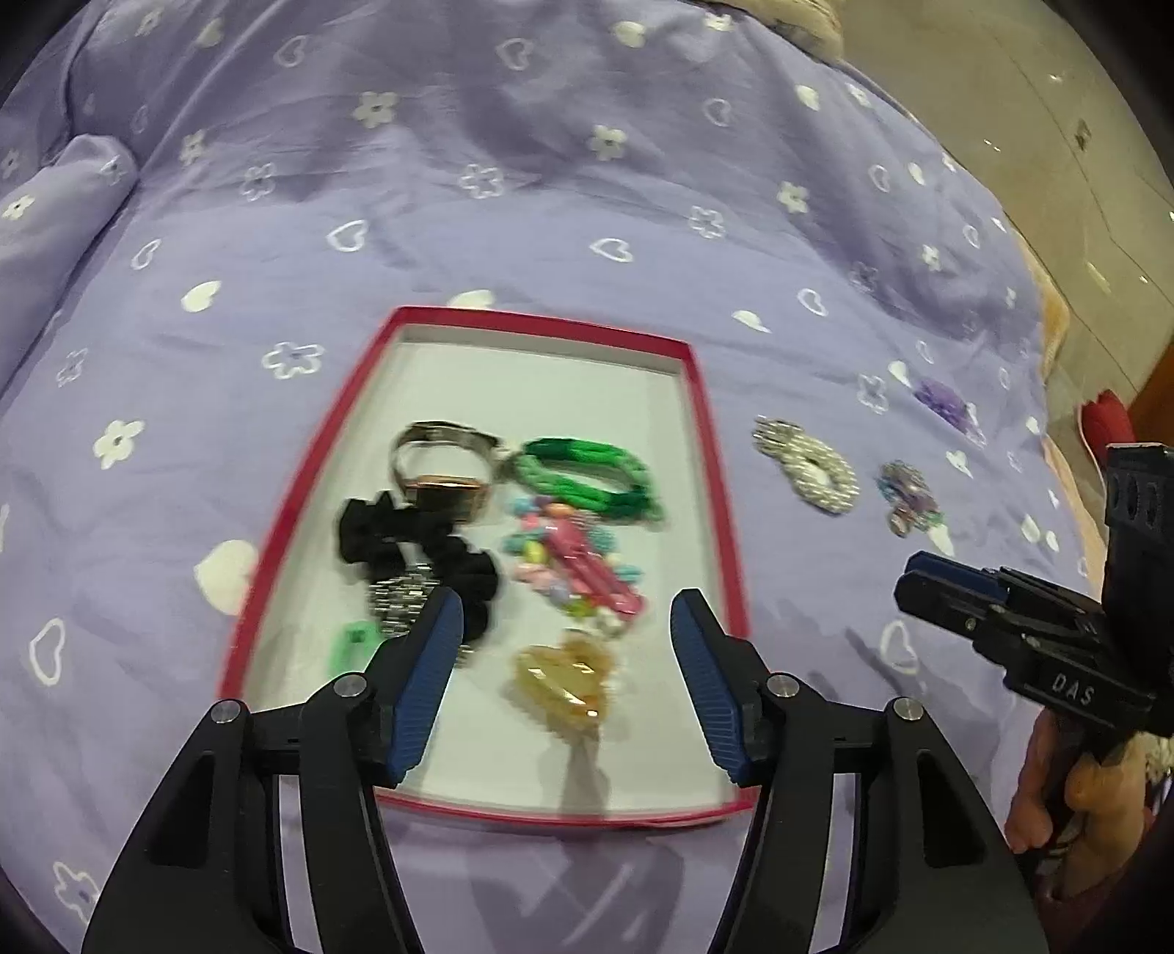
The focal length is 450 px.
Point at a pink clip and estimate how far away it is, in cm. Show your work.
Pixel: (569, 544)
Edge pixels: (548, 524), (631, 616)
Size in pixels = √((631 - 548)² + (616 - 524)²) = 124 px
Real size ≈ 5.8 cm
Distance from the camera = focal length × real size / size in pixels = 450 × 5.8 / 124 = 21.0 cm
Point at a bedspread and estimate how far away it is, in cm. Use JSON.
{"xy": [658, 166], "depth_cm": 39.8}
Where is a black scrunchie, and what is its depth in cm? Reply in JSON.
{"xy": [373, 531], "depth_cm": 19.1}
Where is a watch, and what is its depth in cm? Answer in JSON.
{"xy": [450, 494], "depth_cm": 21.2}
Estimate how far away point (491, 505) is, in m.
0.231
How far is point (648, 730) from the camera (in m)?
0.170
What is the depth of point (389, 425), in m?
0.253
